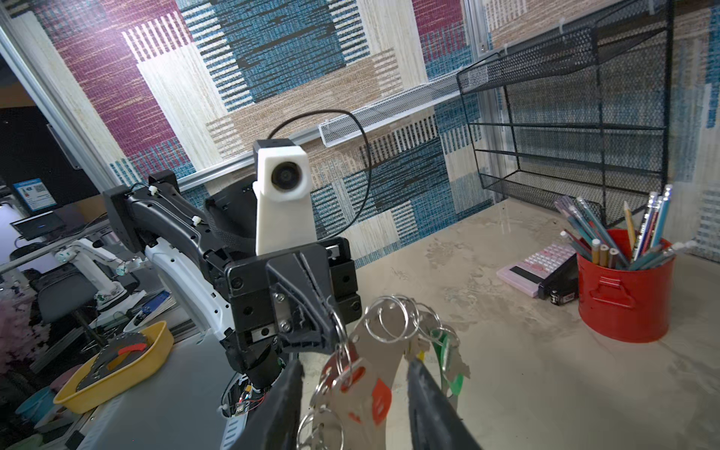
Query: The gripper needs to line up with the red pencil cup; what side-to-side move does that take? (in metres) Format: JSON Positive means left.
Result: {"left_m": -0.351}
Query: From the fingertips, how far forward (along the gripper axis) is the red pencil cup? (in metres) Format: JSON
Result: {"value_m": 0.181}
